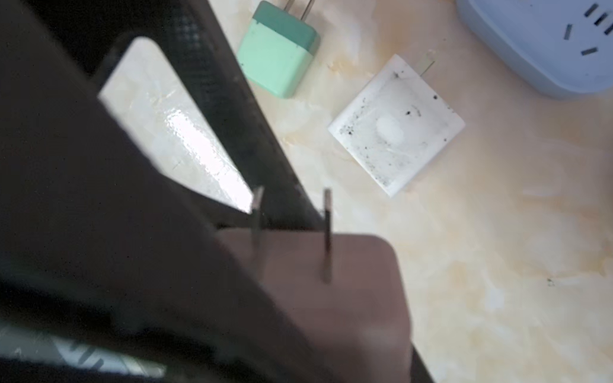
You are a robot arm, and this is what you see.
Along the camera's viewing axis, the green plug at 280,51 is 23.1 cm out.
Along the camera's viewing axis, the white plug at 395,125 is 22.1 cm out.
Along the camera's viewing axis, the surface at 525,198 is 24.4 cm out.
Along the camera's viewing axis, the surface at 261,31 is 23.1 cm out.
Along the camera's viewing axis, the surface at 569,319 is 24.9 cm out.
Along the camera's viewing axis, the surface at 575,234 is 24.2 cm out.
